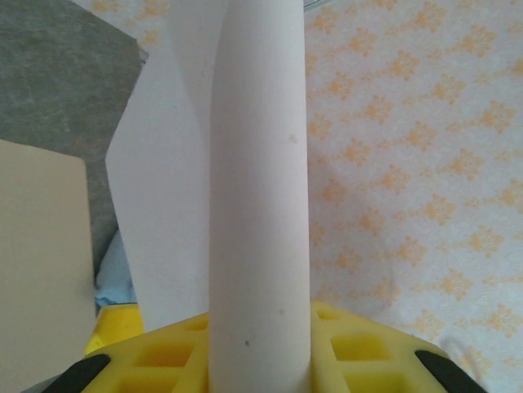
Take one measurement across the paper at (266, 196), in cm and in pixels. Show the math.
Actual span ≈ 1.9 cm
Endpoints: (211, 196), (307, 196)
Span in the image = 307 - 211 = 96 px
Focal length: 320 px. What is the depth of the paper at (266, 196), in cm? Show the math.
Depth = focal length * actual span / span in the image = 320 * 1.9 / 96 = 6.3 cm
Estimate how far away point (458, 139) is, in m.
0.578
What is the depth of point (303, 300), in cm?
6.1
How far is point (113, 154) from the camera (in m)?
0.122
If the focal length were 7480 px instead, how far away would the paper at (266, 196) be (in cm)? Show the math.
Depth = focal length * actual span / span in the image = 7480 * 1.9 / 96 = 148.0 cm
